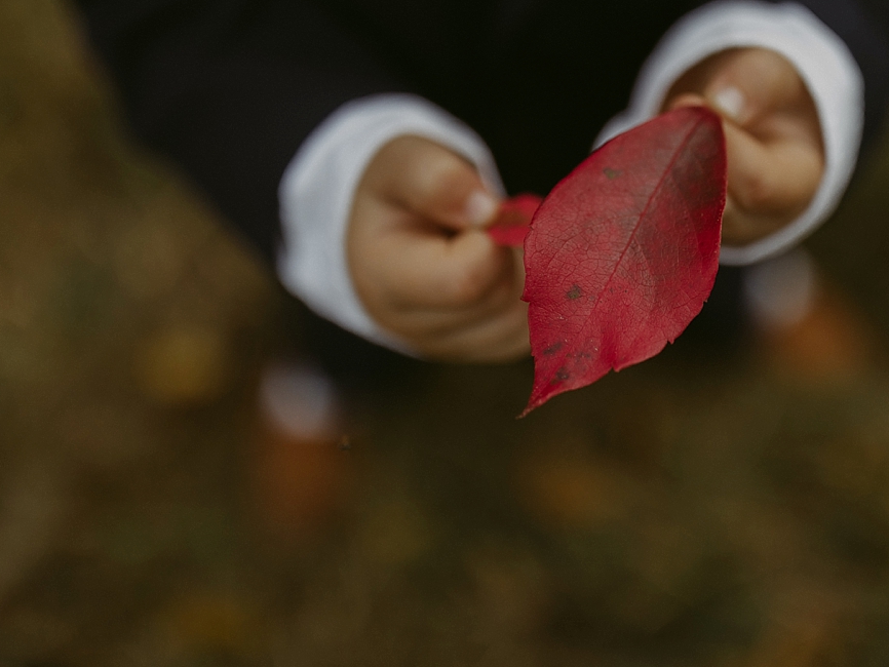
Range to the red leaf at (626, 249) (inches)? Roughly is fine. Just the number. 10
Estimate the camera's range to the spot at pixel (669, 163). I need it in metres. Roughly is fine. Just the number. 0.27
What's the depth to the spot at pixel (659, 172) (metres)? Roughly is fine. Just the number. 0.27
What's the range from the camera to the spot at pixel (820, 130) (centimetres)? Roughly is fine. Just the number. 37
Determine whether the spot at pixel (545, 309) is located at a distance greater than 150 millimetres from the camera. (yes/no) yes
